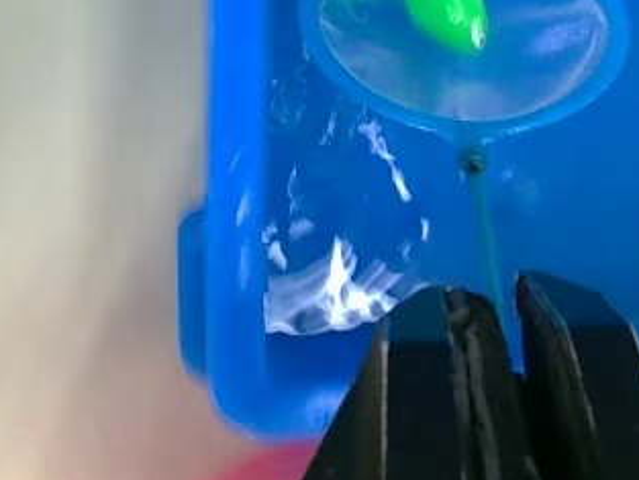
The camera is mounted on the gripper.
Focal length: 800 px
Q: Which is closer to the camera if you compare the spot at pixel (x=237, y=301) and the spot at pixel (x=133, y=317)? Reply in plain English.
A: In the comparison between the spot at pixel (x=237, y=301) and the spot at pixel (x=133, y=317), the closer to the camera is the spot at pixel (x=237, y=301).
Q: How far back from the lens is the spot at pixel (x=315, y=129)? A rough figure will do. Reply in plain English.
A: The distance from the camera to the spot at pixel (x=315, y=129) is 200 millimetres.
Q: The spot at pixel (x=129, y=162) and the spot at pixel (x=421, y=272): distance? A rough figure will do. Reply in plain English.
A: The real-world distance between the spot at pixel (x=129, y=162) and the spot at pixel (x=421, y=272) is approximately 79 millimetres.
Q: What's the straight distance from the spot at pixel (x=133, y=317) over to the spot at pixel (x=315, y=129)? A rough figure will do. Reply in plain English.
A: From the spot at pixel (x=133, y=317) to the spot at pixel (x=315, y=129) it is 65 millimetres.
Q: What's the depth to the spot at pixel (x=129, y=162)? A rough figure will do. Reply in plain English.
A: The distance between the lens and the spot at pixel (x=129, y=162) is 211 millimetres.
